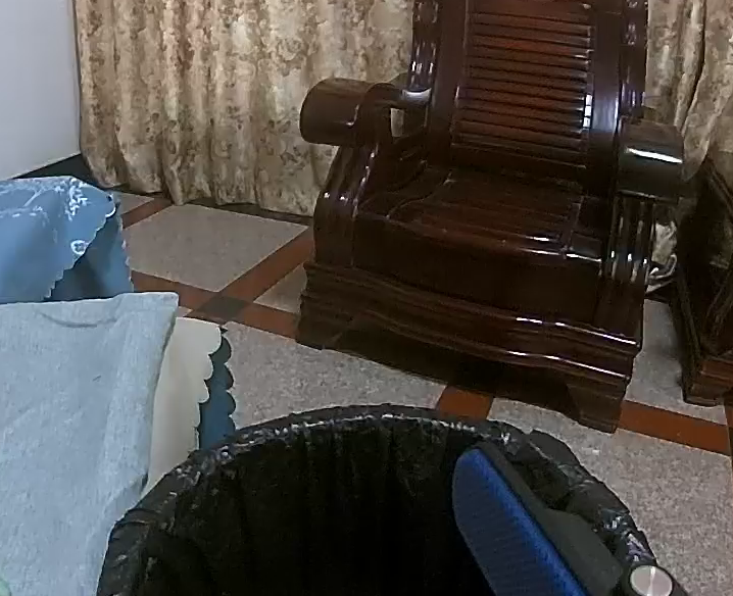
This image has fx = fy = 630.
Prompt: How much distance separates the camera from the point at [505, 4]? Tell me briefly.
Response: The depth of the point at [505, 4] is 164.8 centimeters.

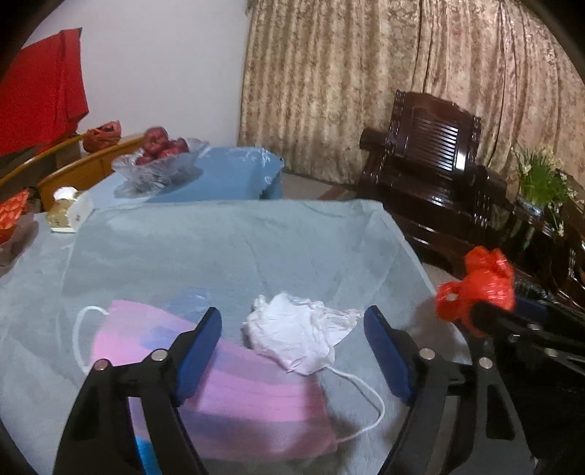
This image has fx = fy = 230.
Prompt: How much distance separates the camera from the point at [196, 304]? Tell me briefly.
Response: The depth of the point at [196, 304] is 20.8 centimeters.

